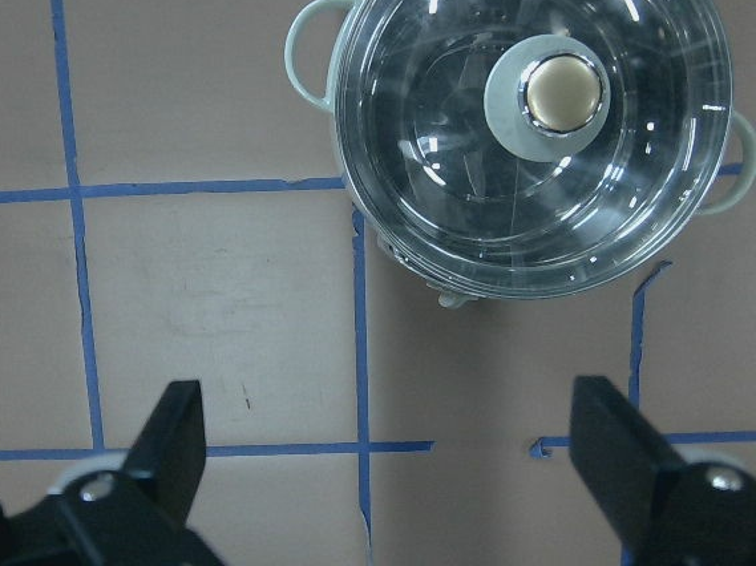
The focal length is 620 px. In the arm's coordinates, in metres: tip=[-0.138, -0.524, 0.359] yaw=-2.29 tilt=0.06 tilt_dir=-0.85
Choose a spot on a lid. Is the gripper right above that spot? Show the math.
Lid: pixel (533, 104)
Going straight down, the gripper lands at: (362, 225)
Offset right in the picture ≈ 0.084 m
Offset up in the picture ≈ 0.085 m
Picture right, in the arm's axes = (cos(yaw), sin(yaw)) = (cos(-2.29), sin(-2.29)) = (-0.659, -0.752)
Picture up, in the arm's axes = (-sin(yaw), cos(yaw)) = (0.752, -0.659)
Move = offset right × picture right + offset up × picture up = 0.084 × (-0.659, -0.752) + 0.085 × (0.752, -0.659) = (0.009, -0.119) m
Target = tip + move = (-0.138, -0.524) + (0.009, -0.119) = (-0.129, -0.643) m
Distance to move = √(0.009² + (-0.119)²) = 0.119 m
Lined up (within 0.02 m)? 0.119 ≥ 0.02, so no
